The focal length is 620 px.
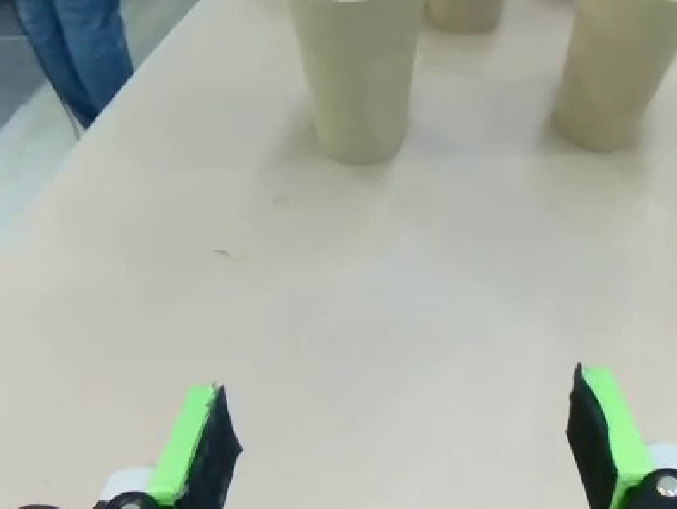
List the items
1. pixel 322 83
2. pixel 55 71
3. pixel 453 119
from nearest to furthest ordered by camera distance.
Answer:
pixel 322 83 → pixel 453 119 → pixel 55 71

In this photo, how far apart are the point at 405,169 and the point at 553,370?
0.179 meters

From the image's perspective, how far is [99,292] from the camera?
416mm

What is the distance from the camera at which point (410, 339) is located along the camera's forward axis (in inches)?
15.26

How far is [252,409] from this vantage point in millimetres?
371

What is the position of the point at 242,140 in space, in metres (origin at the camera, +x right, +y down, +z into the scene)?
(-0.075, -0.088, 0.475)

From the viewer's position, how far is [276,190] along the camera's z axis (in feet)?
1.475

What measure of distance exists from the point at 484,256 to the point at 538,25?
0.252 meters

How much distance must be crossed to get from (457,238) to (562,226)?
0.077 m

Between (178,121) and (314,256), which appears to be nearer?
(314,256)

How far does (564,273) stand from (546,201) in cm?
5.9

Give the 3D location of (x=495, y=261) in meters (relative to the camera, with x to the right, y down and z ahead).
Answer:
(0.105, 0.005, 0.411)

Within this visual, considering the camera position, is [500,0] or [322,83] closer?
[322,83]

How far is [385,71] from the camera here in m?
0.371

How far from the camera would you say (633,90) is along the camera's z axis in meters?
0.388

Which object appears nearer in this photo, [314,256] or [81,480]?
[81,480]

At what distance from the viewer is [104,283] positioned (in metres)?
0.418

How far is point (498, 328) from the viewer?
0.387 m

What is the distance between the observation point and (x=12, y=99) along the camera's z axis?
1.890m

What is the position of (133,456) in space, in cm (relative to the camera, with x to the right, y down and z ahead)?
(-12.5, 12.6, 35.9)

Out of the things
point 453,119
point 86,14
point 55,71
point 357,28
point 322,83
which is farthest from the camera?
point 55,71

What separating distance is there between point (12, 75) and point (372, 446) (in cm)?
211.6

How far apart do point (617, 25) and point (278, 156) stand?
260mm
